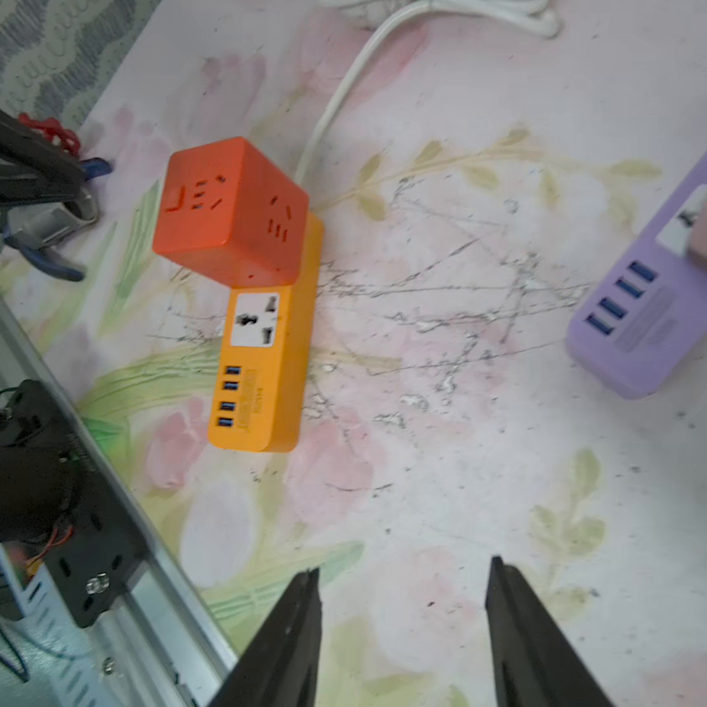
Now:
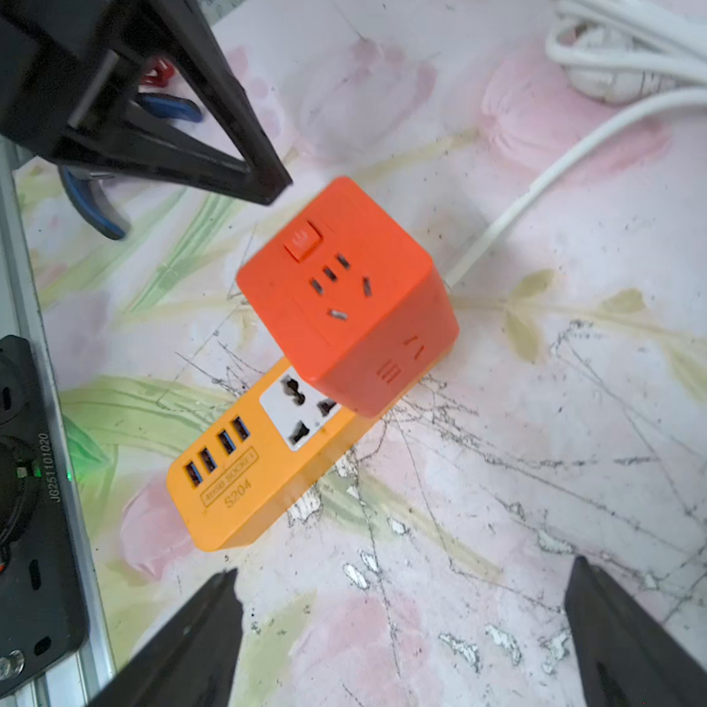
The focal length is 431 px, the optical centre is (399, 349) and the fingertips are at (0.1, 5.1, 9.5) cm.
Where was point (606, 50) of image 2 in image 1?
out of view
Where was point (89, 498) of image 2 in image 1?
[118, 460]
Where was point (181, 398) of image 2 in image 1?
[160, 363]
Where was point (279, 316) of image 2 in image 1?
[177, 250]
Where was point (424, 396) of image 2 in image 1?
[321, 276]
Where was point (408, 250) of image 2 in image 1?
[232, 155]
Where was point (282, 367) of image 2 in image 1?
[232, 309]
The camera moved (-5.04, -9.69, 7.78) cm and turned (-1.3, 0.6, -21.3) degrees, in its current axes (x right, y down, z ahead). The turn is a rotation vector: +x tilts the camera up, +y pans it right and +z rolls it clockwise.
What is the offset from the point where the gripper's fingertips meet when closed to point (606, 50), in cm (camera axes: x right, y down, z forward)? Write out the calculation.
Match in image 1: out of view, so can't triangulate
Estimated depth ~ 23.1 cm
Right of the camera ~ 11.1 cm
Down from the camera ~ -15.0 cm
From the fingertips = (right, down, depth) - fingertips = (11.1, -15.0, 23.1) - (0.1, 5.1, 9.5) = (11.0, -20.1, 13.6) cm
Would the fingertips close on that exact spot? no
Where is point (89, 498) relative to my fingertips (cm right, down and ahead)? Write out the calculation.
Match in image 1: (118, 460)
Lens distortion: small
With the camera's turn undone = (118, 460) rotated by (1.3, -0.6, 21.3) degrees = (93, 340)
Disparity in y = 340 - 498 = -158 px
Pixels from centre = 340 - 349 = -9 px
Depth = (focal length * move down - pixels from centre * move ahead) / disparity = (431 * (-9.69) - (-9) * 7.78) / (-158) = (-4176.39 - (-70.02)) / (-158) = -4106.37 / (-158) = 26.0 cm
Right of the camera ~ -18.8 cm
Down from the camera ~ 8.5 cm
From the fingertips = (right, down, depth) - fingertips = (-18.8, 8.5, 26.0) - (0.1, 5.1, 9.5) = (-18.9, 3.4, 16.5) cm
Would the fingertips close on that exact spot? no
